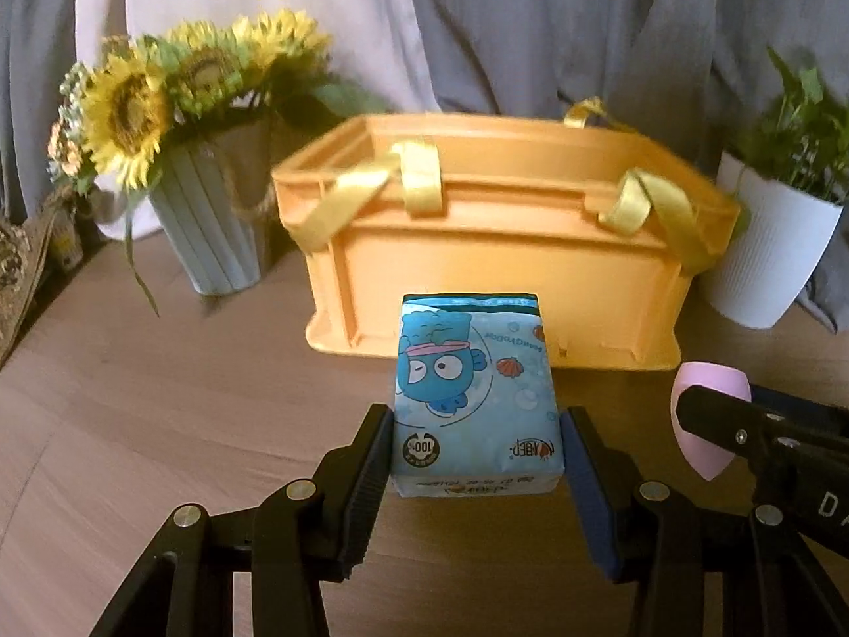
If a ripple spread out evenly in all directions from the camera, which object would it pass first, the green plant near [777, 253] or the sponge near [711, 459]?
The sponge.
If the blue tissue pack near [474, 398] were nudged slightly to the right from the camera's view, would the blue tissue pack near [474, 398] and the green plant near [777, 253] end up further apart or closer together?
Closer together.
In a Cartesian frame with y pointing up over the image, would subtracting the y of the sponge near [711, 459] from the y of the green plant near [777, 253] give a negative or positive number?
Positive.
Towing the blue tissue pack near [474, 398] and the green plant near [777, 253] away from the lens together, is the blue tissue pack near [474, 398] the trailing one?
Yes.
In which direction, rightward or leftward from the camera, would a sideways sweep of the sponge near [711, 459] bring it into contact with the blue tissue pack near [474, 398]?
Leftward.
